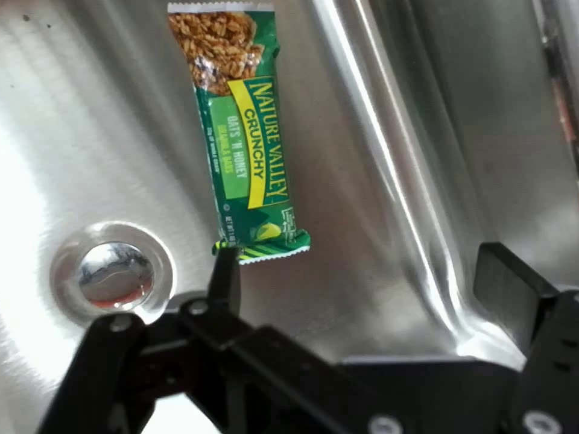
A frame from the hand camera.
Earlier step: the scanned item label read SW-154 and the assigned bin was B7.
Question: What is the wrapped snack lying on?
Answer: A shiny metal surface

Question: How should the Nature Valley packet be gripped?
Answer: Gently, to avoid crushing it

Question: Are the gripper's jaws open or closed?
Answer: Open, jaws apart

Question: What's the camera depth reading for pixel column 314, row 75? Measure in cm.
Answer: 24.0

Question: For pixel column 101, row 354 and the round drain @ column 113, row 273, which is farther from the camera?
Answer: round drain @ column 113, row 273

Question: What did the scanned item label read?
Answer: The scanned item label read SW-154.

